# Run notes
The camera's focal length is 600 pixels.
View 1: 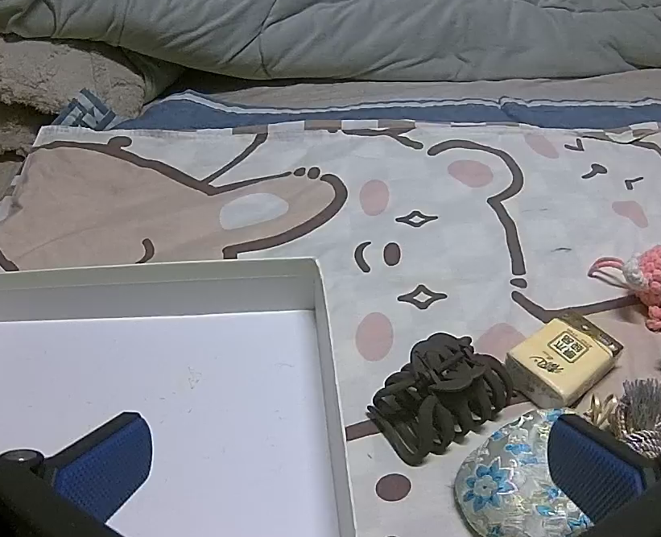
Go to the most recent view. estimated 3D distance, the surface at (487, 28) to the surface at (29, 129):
0.635 m
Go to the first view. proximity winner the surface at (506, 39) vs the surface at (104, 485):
the surface at (104, 485)
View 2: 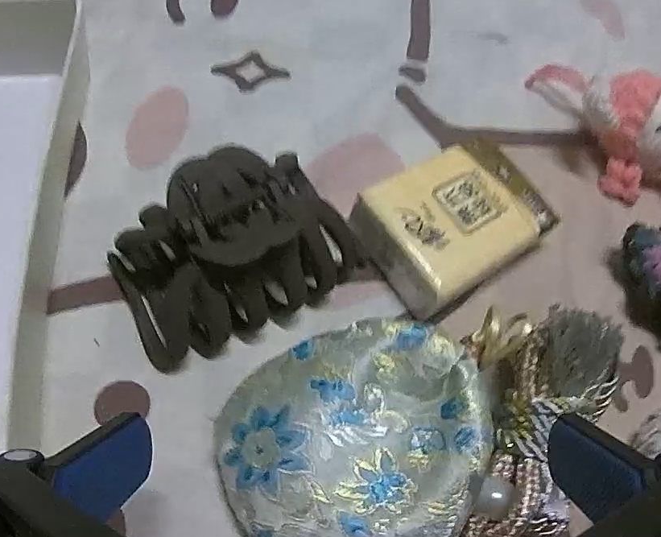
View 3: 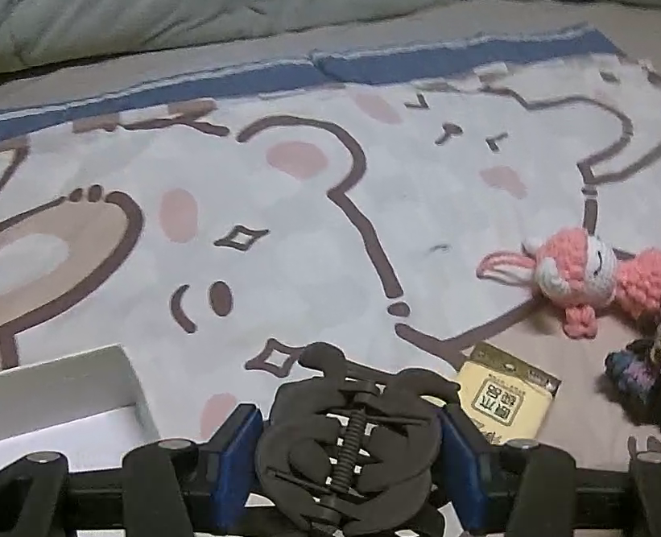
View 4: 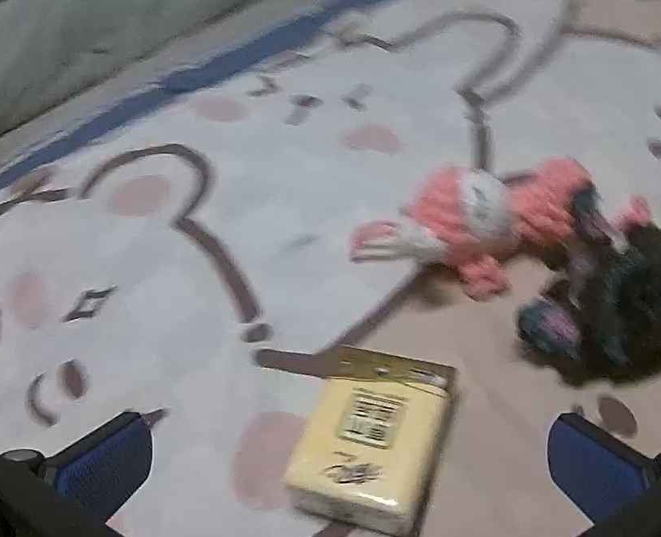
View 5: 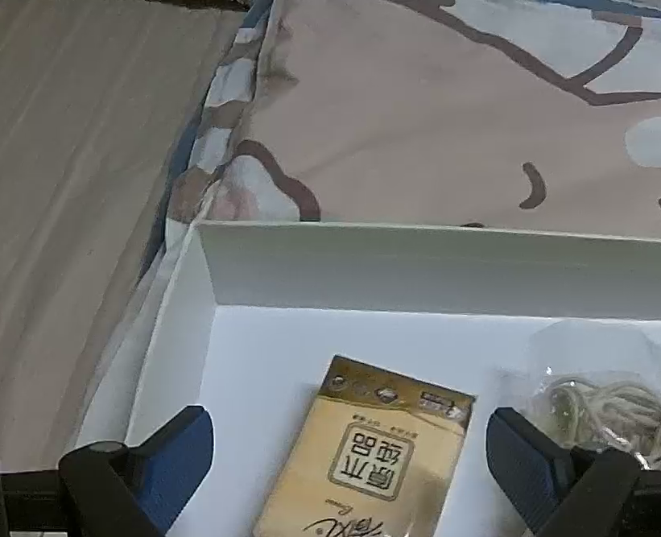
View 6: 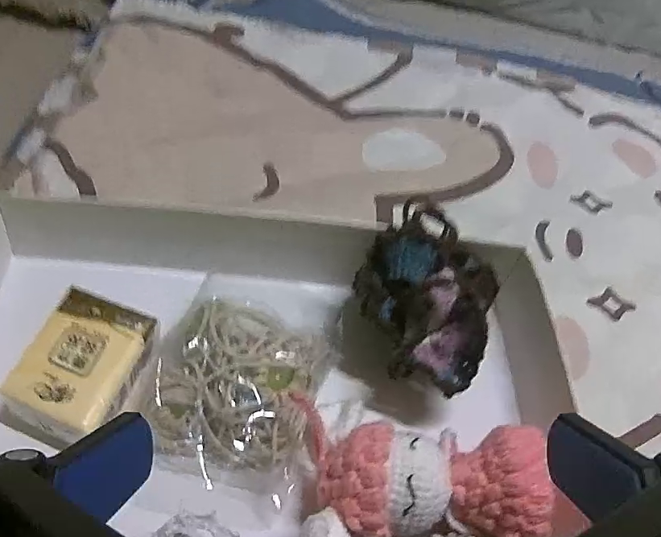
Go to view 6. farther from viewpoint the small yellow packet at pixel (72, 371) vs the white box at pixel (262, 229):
the white box
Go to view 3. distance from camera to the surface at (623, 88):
0.593 m
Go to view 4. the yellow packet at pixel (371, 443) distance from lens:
0.234 m
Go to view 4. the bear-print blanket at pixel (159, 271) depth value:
0.357 m
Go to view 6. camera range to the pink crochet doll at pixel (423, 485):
0.235 m
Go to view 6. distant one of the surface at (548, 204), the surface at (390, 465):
the surface at (548, 204)
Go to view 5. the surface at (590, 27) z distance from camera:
0.391 m
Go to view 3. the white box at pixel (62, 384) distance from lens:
0.281 m
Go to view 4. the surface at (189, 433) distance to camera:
0.279 m
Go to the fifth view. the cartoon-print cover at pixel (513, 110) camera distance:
0.351 m
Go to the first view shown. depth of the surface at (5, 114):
0.680 m
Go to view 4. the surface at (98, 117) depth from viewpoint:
0.516 m
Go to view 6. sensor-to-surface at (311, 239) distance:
0.335 m
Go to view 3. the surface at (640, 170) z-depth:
0.501 m
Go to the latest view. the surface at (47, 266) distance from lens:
0.332 m
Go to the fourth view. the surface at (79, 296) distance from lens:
0.354 m
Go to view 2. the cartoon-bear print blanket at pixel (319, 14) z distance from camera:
0.305 m
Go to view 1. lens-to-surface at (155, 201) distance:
0.585 m
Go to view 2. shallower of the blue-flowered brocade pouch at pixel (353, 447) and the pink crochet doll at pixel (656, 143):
the blue-flowered brocade pouch
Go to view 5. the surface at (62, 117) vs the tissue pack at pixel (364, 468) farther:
the surface at (62, 117)
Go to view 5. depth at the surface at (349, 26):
0.362 m
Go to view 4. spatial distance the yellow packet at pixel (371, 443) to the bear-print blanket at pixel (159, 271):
0.185 m
